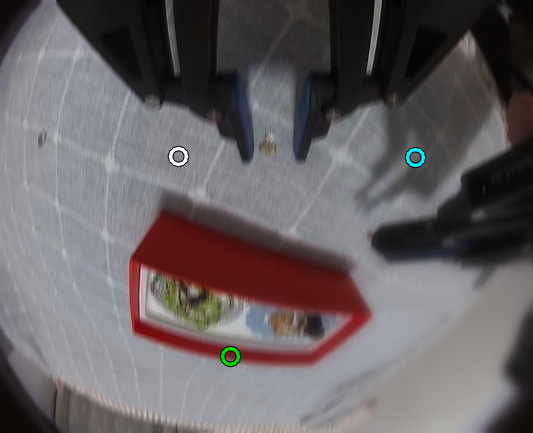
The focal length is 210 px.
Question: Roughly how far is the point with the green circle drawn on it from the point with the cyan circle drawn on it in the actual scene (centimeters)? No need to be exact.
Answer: 23 centimetres

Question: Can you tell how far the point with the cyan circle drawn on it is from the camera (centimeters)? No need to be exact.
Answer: 13 centimetres

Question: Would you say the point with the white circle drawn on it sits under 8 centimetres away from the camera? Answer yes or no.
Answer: no

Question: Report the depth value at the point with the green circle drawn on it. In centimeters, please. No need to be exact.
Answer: 14 centimetres

